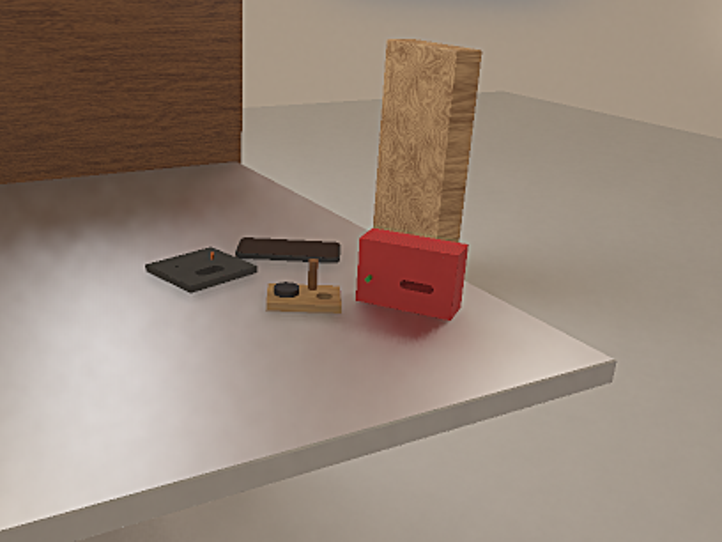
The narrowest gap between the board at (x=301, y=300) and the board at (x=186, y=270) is 56 mm.
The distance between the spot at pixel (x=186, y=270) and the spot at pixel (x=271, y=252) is 138 mm.
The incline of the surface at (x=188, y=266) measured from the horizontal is 1°.
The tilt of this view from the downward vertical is 69°.
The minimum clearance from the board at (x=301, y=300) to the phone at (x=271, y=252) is 107 mm.
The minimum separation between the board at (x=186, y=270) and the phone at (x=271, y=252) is 17 mm.
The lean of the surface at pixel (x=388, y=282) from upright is 0°.
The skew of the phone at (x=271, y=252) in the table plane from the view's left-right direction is 0°.
